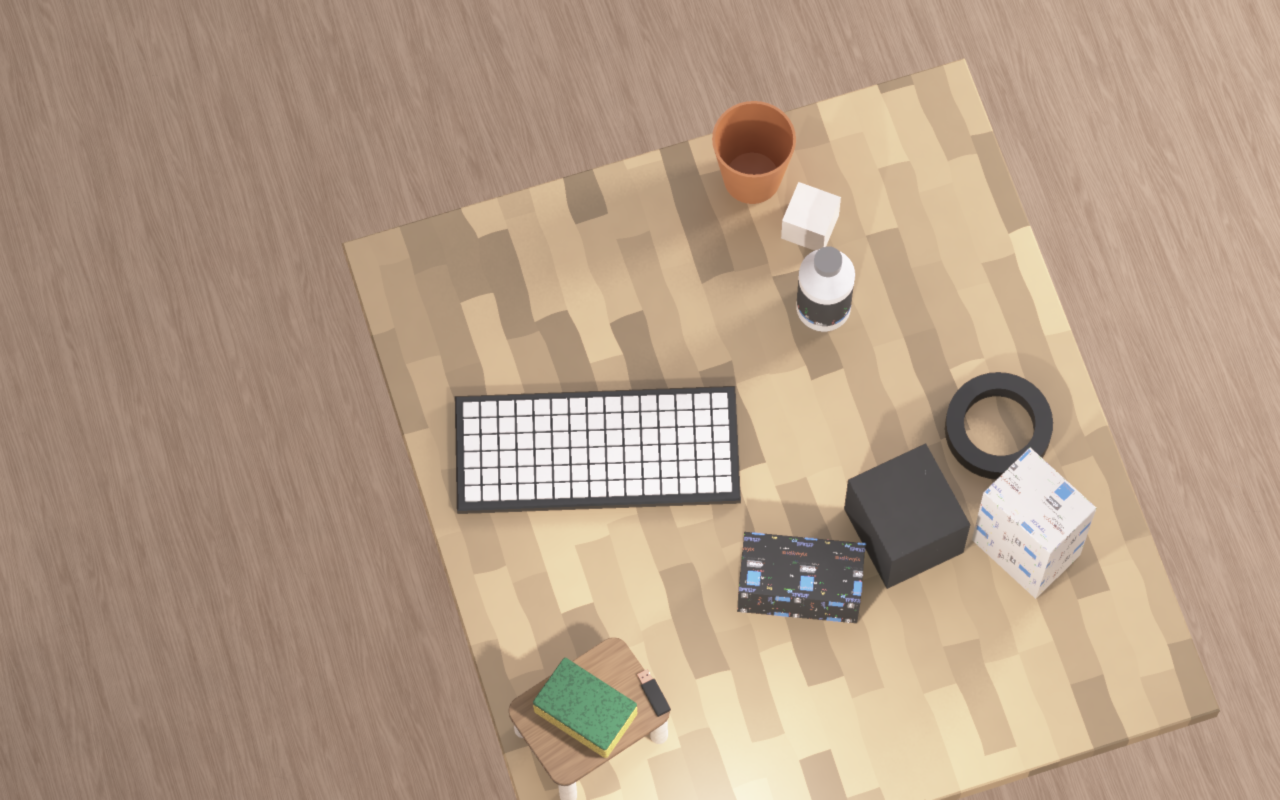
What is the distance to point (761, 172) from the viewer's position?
386.0cm

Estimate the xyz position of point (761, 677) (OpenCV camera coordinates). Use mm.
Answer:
(127, 289, 3663)

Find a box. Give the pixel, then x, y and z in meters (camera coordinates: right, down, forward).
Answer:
[1033,523], at (0.398, 0.125, 3.555)

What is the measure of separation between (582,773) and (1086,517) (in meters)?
0.57

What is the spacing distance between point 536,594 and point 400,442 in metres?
0.98

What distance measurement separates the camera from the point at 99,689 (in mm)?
4531

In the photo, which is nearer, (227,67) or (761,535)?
(761,535)

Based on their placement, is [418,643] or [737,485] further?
[418,643]

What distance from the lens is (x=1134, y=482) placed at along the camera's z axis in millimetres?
4616

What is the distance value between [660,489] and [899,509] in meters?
0.27

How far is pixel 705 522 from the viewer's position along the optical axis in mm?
3723

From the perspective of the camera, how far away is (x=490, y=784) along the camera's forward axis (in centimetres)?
448.2

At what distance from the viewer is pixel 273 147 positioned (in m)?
4.80

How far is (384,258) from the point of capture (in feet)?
12.57

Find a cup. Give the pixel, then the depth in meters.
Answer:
[753,149], 3.862 meters

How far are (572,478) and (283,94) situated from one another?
4.204ft

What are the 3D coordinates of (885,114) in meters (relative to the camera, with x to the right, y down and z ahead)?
(0.272, -0.316, 3.887)

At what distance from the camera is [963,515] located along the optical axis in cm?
362.1

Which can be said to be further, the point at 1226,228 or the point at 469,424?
the point at 1226,228
